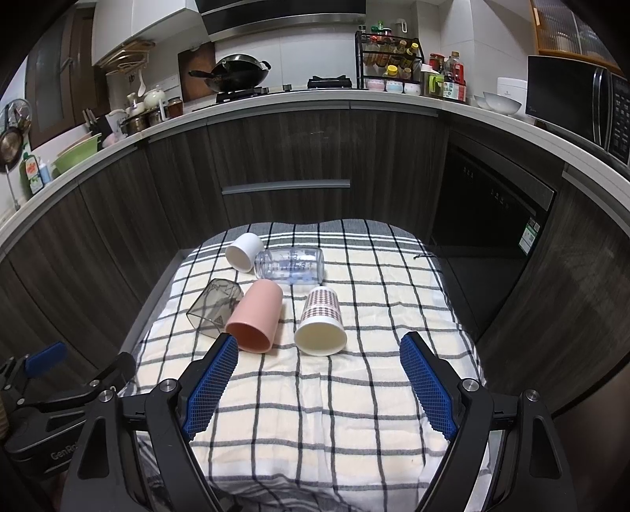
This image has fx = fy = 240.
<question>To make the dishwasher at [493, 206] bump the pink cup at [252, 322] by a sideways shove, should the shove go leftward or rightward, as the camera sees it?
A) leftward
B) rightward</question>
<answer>A) leftward</answer>
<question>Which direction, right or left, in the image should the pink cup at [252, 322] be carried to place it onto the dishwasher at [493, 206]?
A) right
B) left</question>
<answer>A) right</answer>
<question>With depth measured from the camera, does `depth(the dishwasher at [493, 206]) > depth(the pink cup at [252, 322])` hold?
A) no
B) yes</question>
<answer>B) yes</answer>
